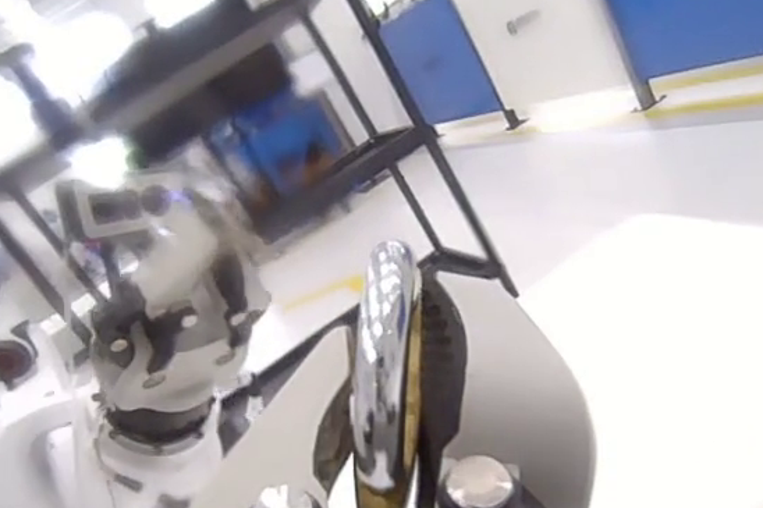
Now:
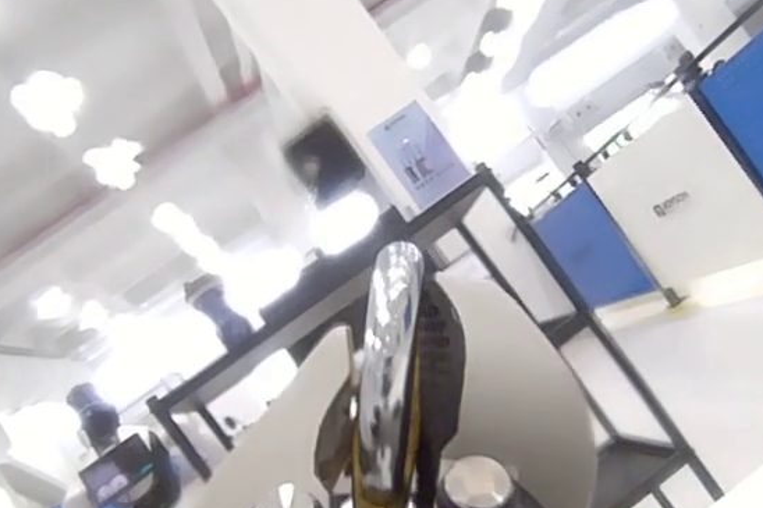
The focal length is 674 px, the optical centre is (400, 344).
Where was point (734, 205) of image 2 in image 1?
[582, 29]
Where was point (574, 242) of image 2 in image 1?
[424, 51]
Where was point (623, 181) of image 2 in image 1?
out of view
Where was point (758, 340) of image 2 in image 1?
[583, 167]
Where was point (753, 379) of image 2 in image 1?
[573, 204]
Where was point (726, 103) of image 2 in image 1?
out of view
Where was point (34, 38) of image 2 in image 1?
out of view
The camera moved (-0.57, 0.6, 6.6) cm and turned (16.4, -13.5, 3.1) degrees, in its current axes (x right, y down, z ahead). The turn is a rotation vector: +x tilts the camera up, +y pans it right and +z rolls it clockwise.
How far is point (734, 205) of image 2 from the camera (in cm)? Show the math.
In image 1: (582, 29)
Lens distortion: small
Without the rotation = (582, 29) rotated by (-16.4, 13.5, -3.1) degrees = (729, 211)
Disparity in y = 211 - 205 = 6 px, too small to triangulate
Estimated depth ≈ 325.9 cm
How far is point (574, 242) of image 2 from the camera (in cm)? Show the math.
In image 1: (424, 51)
Lens distortion: small
Without the rotation = (424, 51) rotated by (-16.4, 13.5, -3.1) degrees = (570, 250)
Disparity in y = 250 - 242 = 8 px, too small to triangulate
Estimated depth ≈ 469.4 cm
